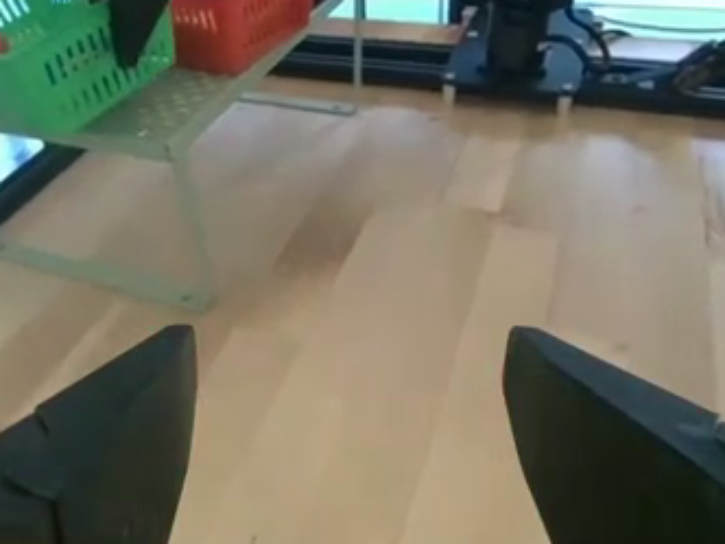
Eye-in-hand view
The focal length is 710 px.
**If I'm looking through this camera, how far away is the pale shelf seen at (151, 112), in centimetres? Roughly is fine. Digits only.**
41

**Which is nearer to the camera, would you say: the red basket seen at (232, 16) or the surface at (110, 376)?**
surface at (110, 376)

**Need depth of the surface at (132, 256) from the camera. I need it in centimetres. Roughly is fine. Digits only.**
52

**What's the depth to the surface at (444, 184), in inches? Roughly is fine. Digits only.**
23

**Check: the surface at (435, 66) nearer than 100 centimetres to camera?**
Yes

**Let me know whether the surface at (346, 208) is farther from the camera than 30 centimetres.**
Yes

